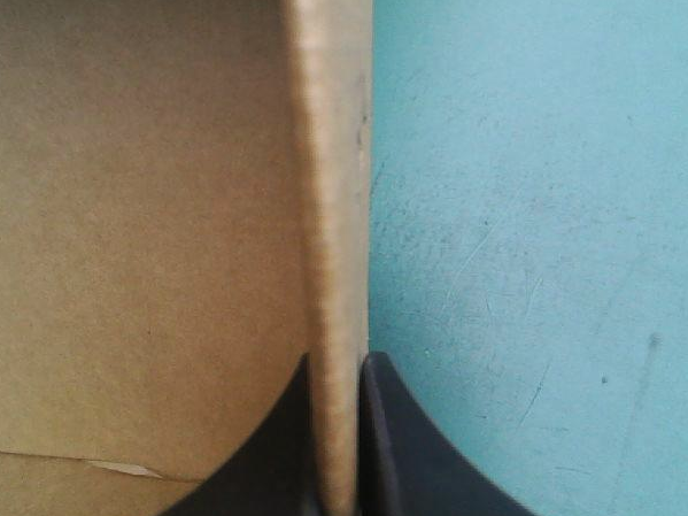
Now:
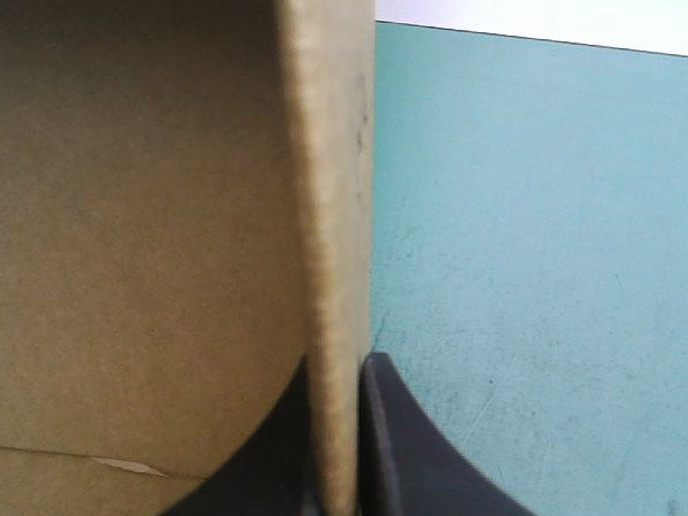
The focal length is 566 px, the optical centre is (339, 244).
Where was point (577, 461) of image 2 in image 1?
[564, 297]
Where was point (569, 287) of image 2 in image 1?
[577, 130]
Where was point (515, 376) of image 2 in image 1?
[511, 218]
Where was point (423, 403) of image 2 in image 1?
[418, 243]
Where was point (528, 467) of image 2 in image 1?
[516, 301]
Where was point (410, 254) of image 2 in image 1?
[414, 96]
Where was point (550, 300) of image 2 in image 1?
[556, 143]
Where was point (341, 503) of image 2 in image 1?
moved
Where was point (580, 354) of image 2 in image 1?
[580, 197]
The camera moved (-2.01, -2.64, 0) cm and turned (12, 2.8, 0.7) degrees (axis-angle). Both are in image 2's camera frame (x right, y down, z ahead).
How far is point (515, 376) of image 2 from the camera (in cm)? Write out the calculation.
Match in image 1: (511, 218)
Lens distortion: small
Without the rotation = (511, 218) rotated by (-12, -2.8, -0.7) degrees = (483, 335)
Parallax in y = 335 − 376 = -41 px
Pixels from centre = 335 − 244 = 91 px
Depth = (focal length × move down − pixels from centre × move ahead) ÷ parallax = (566 × (-2.64) − 91 × 0) ÷ (-41) = (-1494.24 − 0) ÷ (-41) = -1494.24 ÷ (-41) = 36.4 cm
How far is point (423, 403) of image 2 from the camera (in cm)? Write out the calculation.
Match in image 1: (418, 243)
Lens distortion: small
Without the rotation = (418, 243) rotated by (-12, -2.8, -0.7) degrees = (392, 362)
Parallax in y = 362 − 403 = -41 px
Pixels from centre = 362 − 244 = 118 px
Depth = (focal length × move down − pixels from centre × move ahead) ÷ parallax = (566 × (-2.64) − 118 × 0) ÷ (-41) = (-1494.24 − 0) ÷ (-41) = -1494.24 ÷ (-41) = 36.4 cm
